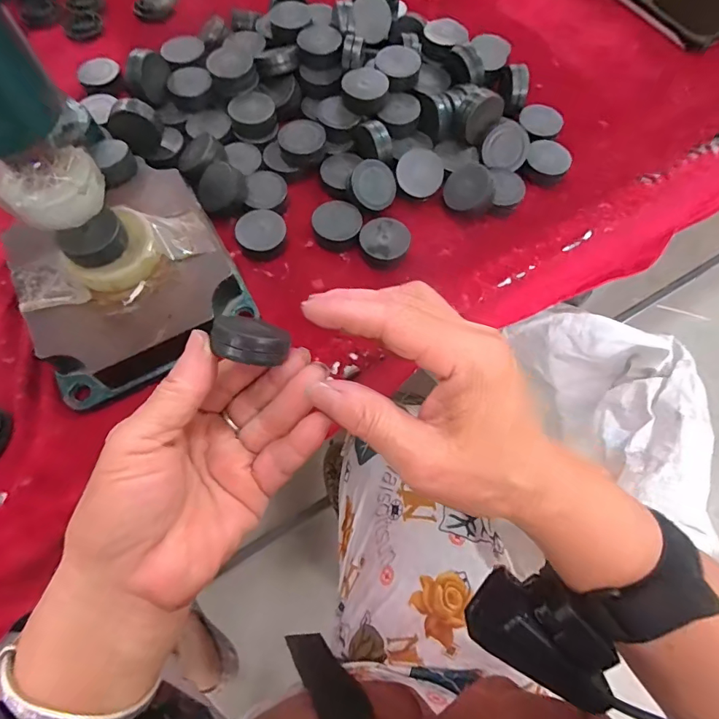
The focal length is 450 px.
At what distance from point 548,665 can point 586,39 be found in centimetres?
48.9

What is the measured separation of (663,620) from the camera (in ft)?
0.615

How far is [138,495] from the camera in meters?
0.174

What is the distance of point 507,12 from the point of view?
0.424 meters

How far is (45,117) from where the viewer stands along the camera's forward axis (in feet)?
0.607

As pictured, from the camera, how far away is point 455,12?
422 mm

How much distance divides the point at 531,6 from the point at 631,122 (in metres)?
0.168

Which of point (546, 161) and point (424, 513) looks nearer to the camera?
point (546, 161)

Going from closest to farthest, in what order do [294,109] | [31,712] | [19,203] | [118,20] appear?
1. [31,712]
2. [19,203]
3. [294,109]
4. [118,20]

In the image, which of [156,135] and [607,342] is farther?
[607,342]

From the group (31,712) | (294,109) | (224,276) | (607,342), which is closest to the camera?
(31,712)

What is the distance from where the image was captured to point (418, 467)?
0.175 metres

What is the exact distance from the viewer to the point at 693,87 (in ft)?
1.242

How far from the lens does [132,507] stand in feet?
0.567

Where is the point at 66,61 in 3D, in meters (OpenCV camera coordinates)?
(-0.248, -0.253, 0.384)

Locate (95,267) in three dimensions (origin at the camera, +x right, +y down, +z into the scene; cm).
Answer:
(-14.3, -5.0, 24.5)

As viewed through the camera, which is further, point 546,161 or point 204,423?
point 546,161

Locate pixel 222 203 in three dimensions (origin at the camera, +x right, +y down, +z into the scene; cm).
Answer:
(-9.2, -10.5, 30.3)

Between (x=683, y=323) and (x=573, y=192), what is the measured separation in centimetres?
110.8

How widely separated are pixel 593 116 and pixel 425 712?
445 millimetres

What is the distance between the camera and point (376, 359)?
271 mm

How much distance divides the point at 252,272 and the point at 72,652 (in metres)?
0.211

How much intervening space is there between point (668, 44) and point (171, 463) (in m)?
0.530
